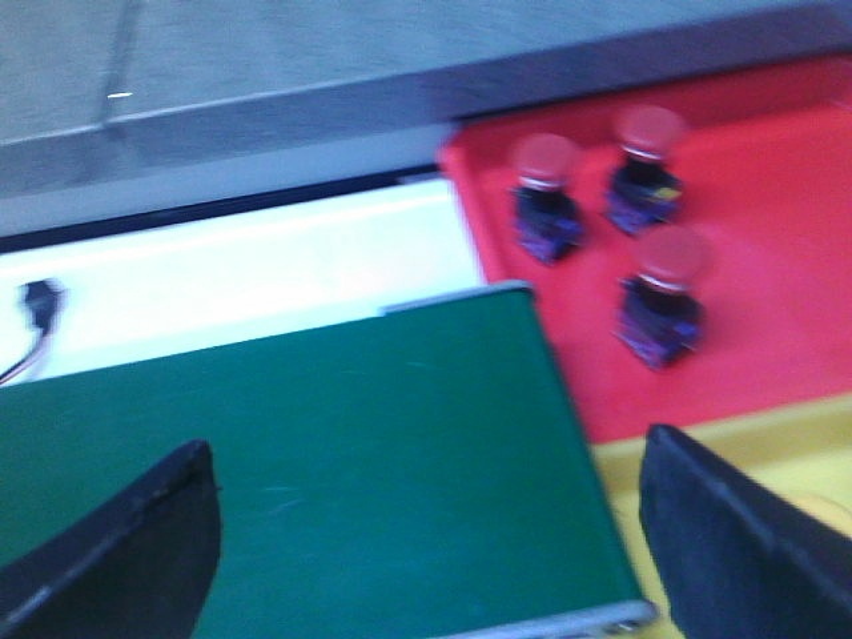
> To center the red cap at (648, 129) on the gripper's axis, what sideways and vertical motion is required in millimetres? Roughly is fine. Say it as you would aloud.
One hundred twenty-six millimetres right; thirty-two millimetres up.
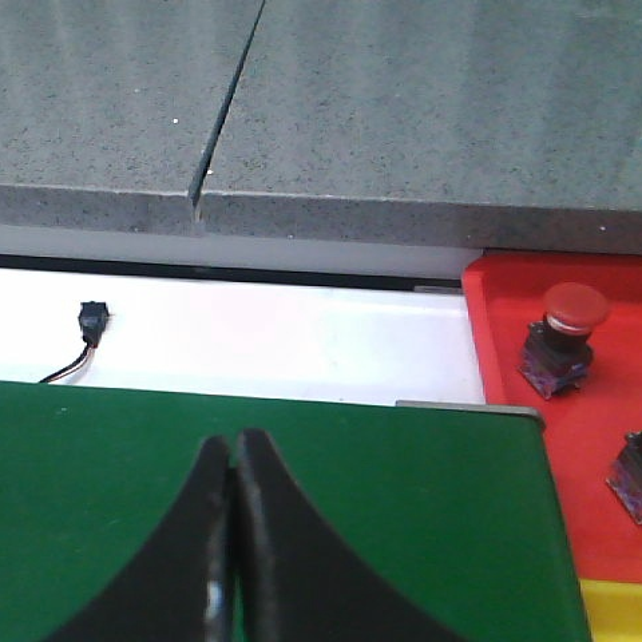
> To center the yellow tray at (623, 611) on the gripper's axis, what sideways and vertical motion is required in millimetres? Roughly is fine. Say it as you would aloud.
One hundred ninety-seven millimetres right; one hundred ninety-four millimetres down.
